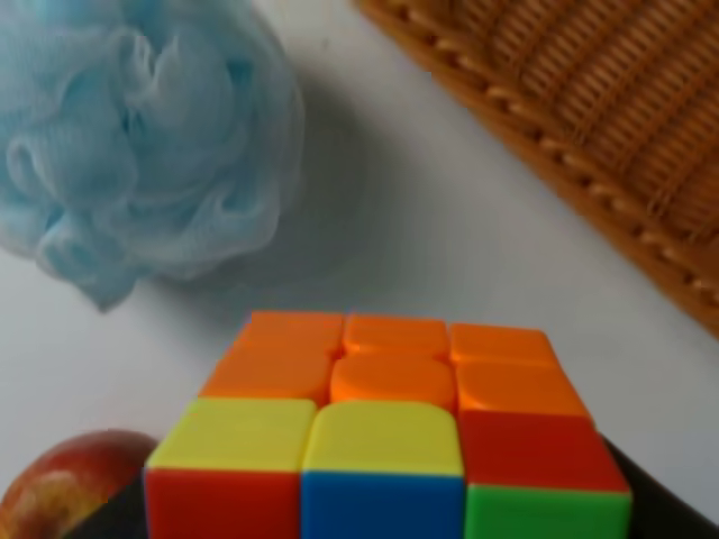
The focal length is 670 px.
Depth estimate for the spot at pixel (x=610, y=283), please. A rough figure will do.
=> about 13 inches
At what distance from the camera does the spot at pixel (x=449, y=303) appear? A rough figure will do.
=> about 13 inches
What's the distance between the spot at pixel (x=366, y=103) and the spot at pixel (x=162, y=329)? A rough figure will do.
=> about 6 inches
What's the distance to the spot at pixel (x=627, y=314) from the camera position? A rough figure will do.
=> about 13 inches
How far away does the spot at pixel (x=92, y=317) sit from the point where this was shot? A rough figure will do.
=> about 13 inches
